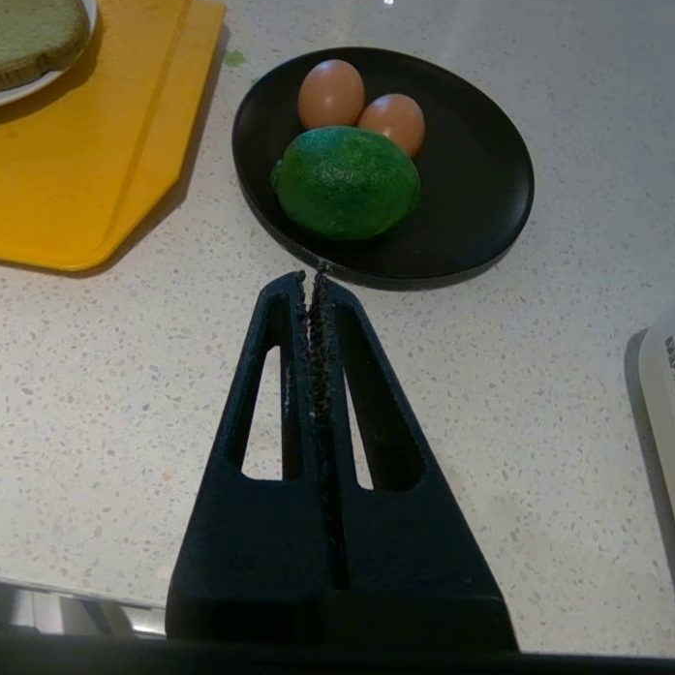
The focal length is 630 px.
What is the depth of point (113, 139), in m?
0.415
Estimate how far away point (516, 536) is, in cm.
32.2
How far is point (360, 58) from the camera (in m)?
0.454
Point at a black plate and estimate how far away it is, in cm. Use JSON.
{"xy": [460, 230], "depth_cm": 39.9}
